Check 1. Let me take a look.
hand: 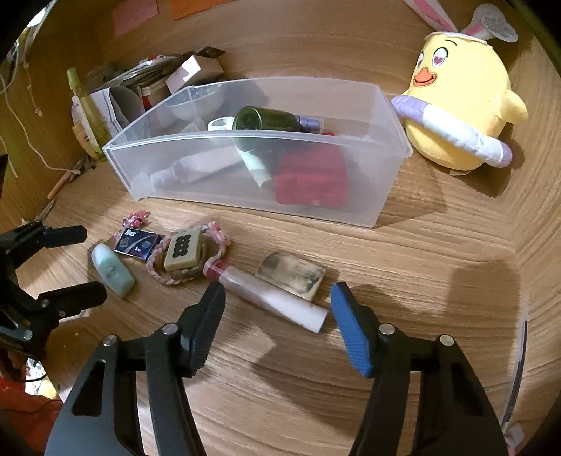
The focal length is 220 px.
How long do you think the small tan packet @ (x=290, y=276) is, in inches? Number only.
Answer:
1.5
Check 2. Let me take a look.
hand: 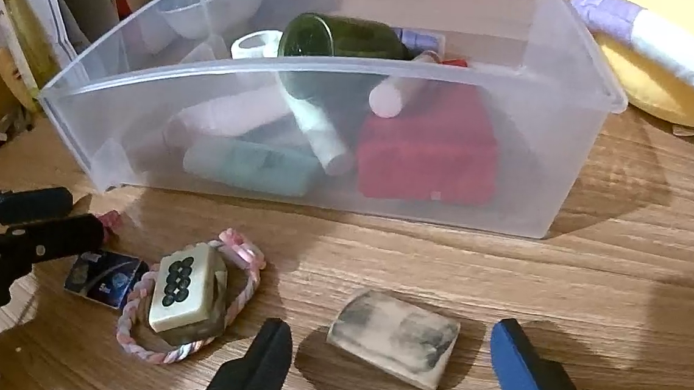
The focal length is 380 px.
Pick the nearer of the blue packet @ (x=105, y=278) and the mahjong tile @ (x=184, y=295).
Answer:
mahjong tile
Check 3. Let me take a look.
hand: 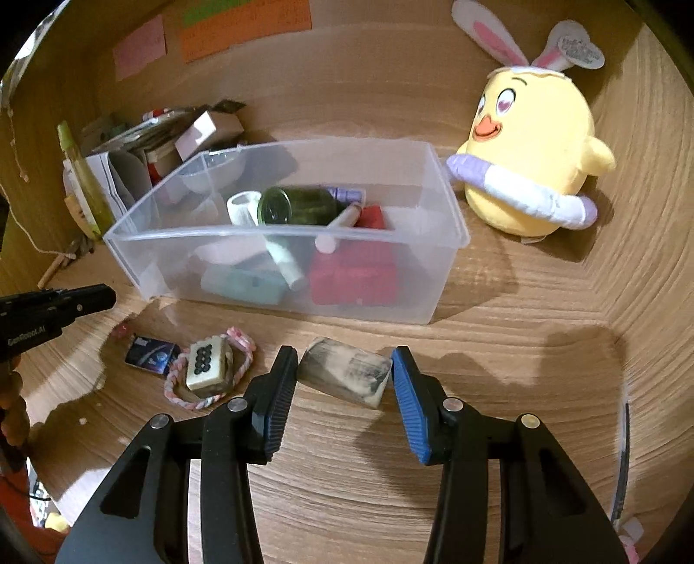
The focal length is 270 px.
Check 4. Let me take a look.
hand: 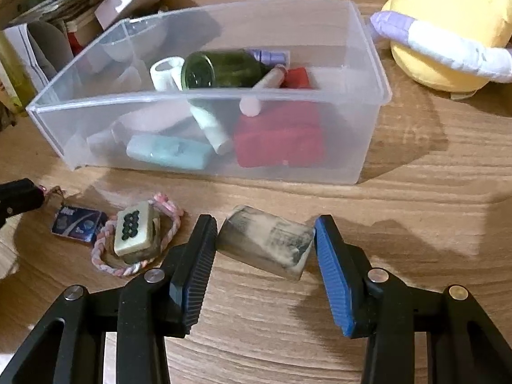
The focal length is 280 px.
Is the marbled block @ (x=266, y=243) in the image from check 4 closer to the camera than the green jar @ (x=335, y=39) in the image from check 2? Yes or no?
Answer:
Yes.
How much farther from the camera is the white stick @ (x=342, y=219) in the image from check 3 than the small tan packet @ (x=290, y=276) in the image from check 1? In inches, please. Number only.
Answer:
2.9
